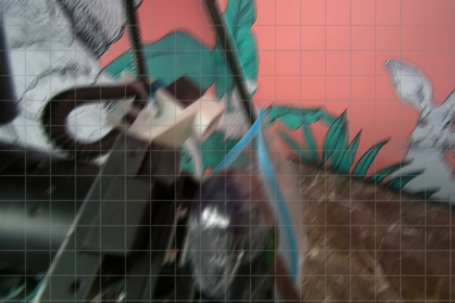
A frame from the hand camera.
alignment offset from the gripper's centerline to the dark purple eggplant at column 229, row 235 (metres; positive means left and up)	0.002, 0.038
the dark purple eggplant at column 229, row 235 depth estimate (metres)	0.059
